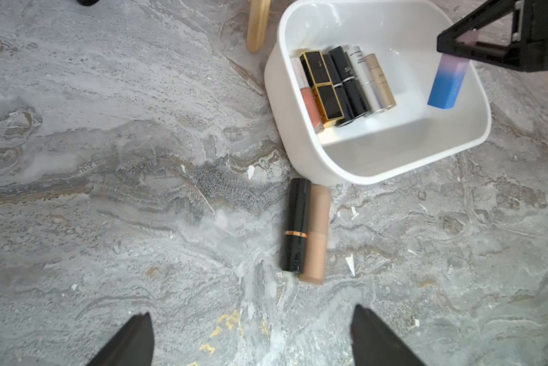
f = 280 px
how much distance between gripper fingers and the shallow white plastic storage box at pixel (397, 140)
Report lengths in metres. Format: JSON
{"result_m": 0.295}
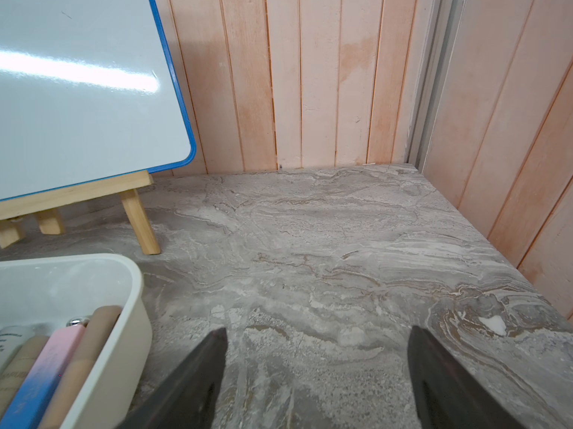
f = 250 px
how much distance between gripper fingers and the storage box at pixel (46, 291)
Report lengths in metres. Format: JSON
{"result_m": 0.260}
